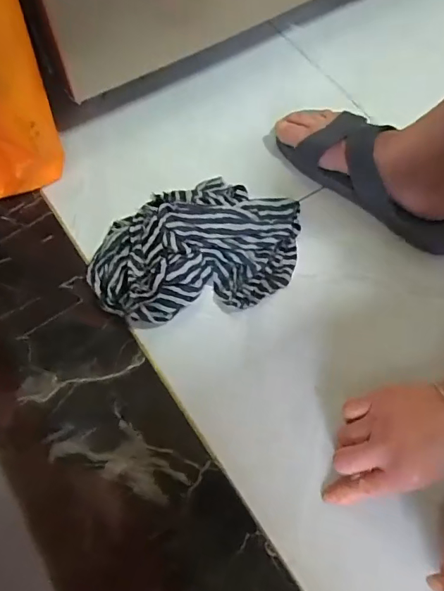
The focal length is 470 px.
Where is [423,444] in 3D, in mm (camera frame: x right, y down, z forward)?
(154, 114, 361)

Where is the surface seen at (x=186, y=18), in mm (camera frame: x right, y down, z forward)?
(-53, -416, 709)

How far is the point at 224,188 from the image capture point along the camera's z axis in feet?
1.66

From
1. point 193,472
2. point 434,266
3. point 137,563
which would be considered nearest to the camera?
point 137,563

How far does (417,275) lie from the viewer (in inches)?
20.16

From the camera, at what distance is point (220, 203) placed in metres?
0.48

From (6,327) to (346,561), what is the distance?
0.38 m

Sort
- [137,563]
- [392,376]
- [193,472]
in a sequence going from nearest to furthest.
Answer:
1. [137,563]
2. [193,472]
3. [392,376]

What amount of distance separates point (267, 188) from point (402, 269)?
7.25 inches

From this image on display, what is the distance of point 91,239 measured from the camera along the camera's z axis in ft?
1.71

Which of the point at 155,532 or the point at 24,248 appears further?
the point at 24,248

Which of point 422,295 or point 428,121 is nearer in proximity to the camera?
point 428,121

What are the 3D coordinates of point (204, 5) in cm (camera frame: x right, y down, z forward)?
(-2.5, -41.5, 67.7)

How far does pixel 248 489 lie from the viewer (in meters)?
0.42

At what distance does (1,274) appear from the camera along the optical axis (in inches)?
19.20

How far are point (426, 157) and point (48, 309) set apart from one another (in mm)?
404

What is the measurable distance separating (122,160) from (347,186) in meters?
0.27

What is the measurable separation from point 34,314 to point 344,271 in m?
0.33

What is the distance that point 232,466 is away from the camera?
1.406ft

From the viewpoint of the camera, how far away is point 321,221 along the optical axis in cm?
52.7

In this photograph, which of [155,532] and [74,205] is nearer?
[155,532]

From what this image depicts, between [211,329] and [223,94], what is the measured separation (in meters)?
0.31

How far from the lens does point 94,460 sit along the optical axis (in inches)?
16.39
